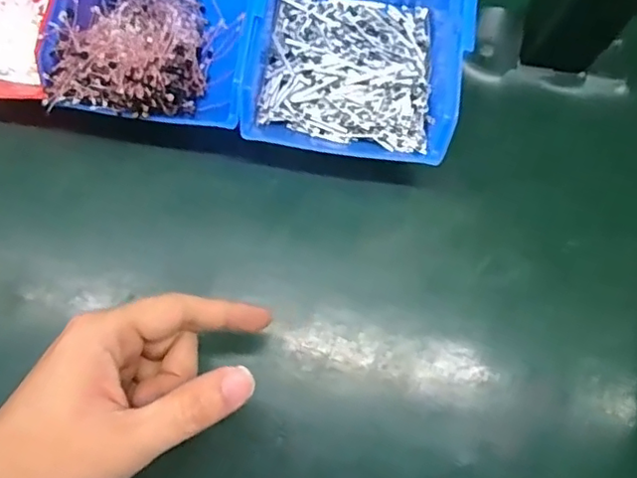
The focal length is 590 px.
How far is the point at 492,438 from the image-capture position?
0.36 metres

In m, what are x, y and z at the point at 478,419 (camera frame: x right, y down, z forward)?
(0.091, 0.105, 0.364)

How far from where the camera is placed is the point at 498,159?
0.41 meters

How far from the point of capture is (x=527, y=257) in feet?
1.28

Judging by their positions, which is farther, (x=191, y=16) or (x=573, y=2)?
(x=191, y=16)

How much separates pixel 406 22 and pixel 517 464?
286 millimetres

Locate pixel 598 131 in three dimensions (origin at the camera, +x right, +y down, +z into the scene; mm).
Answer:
(183, -71, 418)

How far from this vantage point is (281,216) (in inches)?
14.82

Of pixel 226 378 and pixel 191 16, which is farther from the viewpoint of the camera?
pixel 191 16

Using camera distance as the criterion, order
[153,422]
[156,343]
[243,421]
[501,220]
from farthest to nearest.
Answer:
[501,220] > [243,421] > [156,343] > [153,422]

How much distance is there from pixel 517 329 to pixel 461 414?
6.1 cm

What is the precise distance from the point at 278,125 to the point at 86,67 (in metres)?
0.12

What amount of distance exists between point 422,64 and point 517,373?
0.656ft

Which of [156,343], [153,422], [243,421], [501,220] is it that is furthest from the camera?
[501,220]

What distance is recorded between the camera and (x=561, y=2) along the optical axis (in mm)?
358

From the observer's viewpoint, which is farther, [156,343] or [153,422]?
[156,343]

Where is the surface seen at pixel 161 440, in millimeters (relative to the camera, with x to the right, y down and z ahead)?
(-66, 84, 244)

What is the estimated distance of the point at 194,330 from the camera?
287mm

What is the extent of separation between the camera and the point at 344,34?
1.327 ft

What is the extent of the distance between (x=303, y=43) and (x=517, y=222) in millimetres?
181

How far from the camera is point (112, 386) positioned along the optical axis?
248 mm

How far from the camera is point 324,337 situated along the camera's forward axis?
14.23 inches

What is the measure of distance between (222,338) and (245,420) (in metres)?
0.05
